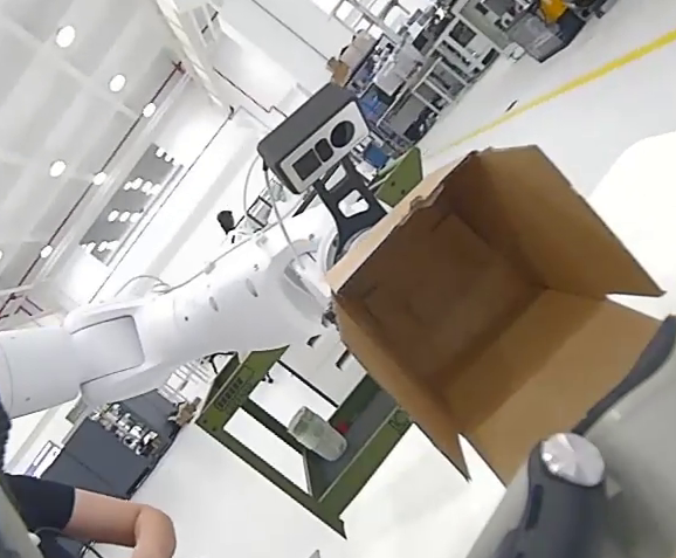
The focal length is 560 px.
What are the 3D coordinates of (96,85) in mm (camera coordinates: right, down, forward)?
(-2670, -2080, 5856)

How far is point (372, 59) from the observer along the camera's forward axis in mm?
6136

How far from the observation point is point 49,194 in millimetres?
6259

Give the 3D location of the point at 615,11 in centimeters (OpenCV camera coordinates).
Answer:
(195.0, -189.8, 414.2)

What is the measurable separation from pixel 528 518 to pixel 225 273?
474mm

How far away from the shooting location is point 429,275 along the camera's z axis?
0.283m

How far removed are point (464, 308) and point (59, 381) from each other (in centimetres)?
44.6

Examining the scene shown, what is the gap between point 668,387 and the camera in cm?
8.6

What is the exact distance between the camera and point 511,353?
0.860ft

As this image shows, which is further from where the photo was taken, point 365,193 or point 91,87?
point 91,87

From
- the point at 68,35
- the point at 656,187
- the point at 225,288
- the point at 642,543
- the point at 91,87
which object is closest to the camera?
the point at 642,543

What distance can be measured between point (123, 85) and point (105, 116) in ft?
1.334

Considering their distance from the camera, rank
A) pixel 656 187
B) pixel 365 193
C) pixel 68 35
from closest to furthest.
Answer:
pixel 365 193
pixel 656 187
pixel 68 35

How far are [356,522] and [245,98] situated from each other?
6.282m

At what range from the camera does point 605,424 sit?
8.6 cm

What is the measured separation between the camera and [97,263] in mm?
6588

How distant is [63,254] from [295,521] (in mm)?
5404

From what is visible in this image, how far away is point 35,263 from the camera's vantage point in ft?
21.649

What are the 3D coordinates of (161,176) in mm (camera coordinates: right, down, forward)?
(-2181, -1209, 6564)

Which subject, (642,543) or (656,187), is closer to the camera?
(642,543)

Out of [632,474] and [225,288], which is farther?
[225,288]

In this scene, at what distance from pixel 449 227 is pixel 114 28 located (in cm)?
635.4

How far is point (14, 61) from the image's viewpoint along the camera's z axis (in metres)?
4.728
